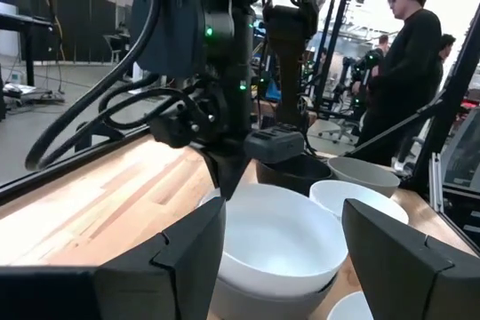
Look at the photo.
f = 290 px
With respect to the gripper tips, the lateral displacement of the white bowl at (331,191) is 11 centimeters right.
For the fingertips to be even with the white bowl at (331,191), the arm must advance 38 centimeters.
